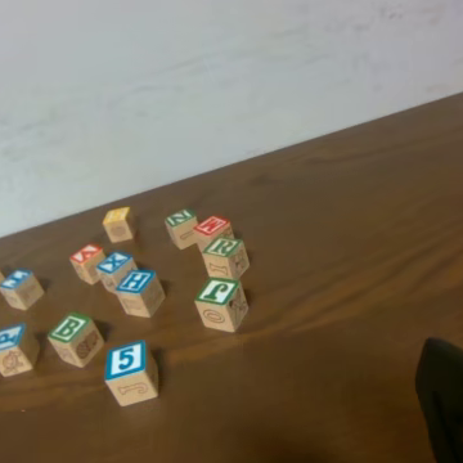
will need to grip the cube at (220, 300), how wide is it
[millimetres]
about 41mm

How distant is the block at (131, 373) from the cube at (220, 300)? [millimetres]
about 86mm

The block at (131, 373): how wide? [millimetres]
about 36mm

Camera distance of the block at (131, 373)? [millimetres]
about 289mm

